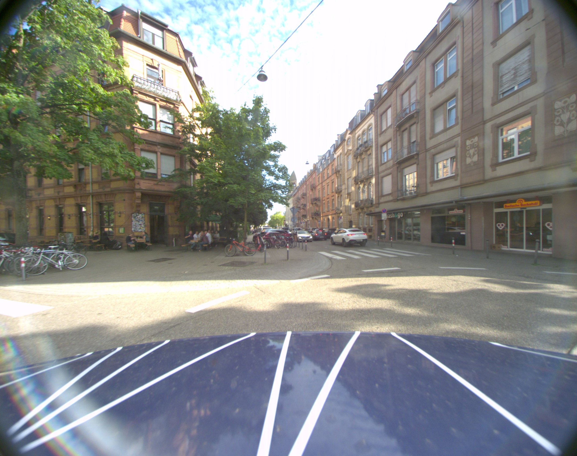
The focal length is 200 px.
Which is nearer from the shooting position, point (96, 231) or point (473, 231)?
point (473, 231)

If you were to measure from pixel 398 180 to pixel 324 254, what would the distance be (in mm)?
12092

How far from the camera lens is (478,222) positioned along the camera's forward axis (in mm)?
12355

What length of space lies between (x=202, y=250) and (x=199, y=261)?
4092 millimetres

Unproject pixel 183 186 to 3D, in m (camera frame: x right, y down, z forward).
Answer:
(-8.46, -3.46, 16.19)

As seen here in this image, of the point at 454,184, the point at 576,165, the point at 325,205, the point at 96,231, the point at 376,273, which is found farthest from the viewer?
the point at 325,205

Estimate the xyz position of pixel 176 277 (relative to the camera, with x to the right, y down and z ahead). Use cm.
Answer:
(-400, 168, 715)

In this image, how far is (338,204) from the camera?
36221 millimetres

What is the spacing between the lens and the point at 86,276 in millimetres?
7719

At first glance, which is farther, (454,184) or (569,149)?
(454,184)

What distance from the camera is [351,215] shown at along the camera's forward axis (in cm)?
3100

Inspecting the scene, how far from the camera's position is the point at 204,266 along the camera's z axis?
9.26 m

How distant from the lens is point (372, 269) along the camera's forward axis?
26.8 ft

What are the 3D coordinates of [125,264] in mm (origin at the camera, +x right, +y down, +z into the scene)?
(-8126, 1687, 10034)

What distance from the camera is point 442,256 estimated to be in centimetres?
1143

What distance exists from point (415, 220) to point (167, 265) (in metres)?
19.0

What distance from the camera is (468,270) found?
763 centimetres

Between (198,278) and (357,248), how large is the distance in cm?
1291

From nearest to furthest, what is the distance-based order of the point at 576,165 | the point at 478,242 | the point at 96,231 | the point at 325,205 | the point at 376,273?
the point at 376,273, the point at 576,165, the point at 478,242, the point at 96,231, the point at 325,205

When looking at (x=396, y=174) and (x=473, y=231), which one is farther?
(x=396, y=174)

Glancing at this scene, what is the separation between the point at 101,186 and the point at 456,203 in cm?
2528

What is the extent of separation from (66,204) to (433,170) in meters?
30.1

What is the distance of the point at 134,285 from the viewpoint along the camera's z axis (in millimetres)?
6461
